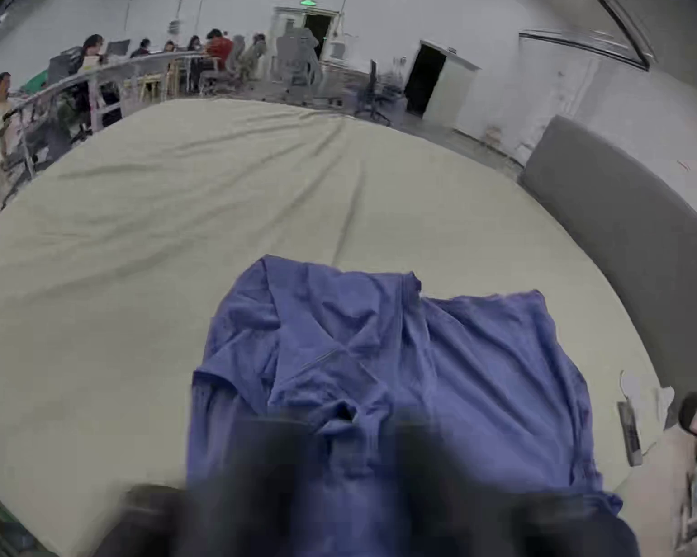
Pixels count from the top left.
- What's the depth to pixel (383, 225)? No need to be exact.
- It's about 17 inches away.
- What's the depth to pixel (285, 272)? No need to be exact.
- It's about 11 inches away.
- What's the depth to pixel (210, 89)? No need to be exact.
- It's about 129 inches away.
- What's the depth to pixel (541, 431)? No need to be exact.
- It's about 9 inches away.
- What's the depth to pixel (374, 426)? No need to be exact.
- It's about 6 inches away.
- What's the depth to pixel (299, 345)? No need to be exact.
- It's about 7 inches away.
